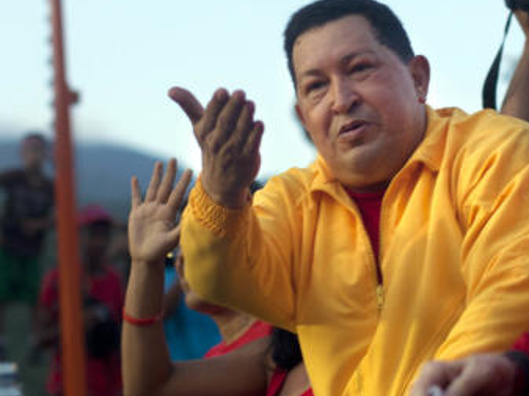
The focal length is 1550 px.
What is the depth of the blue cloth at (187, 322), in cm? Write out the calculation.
Edges: (170, 262), (196, 358)
Physical span ≈ 41.5 cm
Apparent span = sqrt((196 - 170)^2 + (358 - 262)^2) = 99 px
Distance = focal length * physical span / apparent span = 1550 * 41.5 / 99 = 649.7 cm
